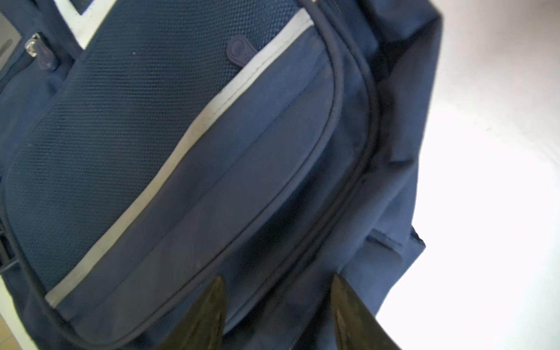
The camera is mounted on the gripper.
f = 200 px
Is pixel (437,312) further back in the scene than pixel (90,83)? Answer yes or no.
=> yes
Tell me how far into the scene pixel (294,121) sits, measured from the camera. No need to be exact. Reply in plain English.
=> Depth: 91 millimeters.
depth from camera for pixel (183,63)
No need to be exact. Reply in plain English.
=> Pixel (183,63) sits about 103 millimeters away.
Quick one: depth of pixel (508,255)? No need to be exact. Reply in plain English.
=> Depth: 132 millimeters.
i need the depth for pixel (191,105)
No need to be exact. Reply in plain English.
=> The depth is 103 millimeters.
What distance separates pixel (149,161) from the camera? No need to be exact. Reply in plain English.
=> 111 millimeters, roughly.
